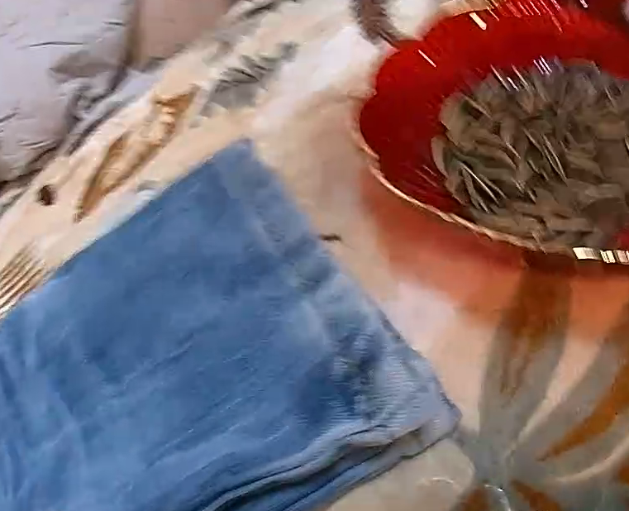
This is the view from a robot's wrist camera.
(1) Which would the camera see as farther away: point [323, 27] or point [212, 2]?
Solution: Point [212, 2].
(2) Which of point [559, 50] and point [345, 93] is the camera farther from?
Solution: Point [345, 93].
(3) Camera distance of point [34, 351]? A rough figure will do.
Solution: 204 millimeters.
(4) Point [88, 101] — depth? A rough figure will do.
Solution: 535 millimeters.
(5) Compute the norm of the vector from point [41, 347] to point [559, 50]. A rough figure will do.
Solution: 297 millimeters.
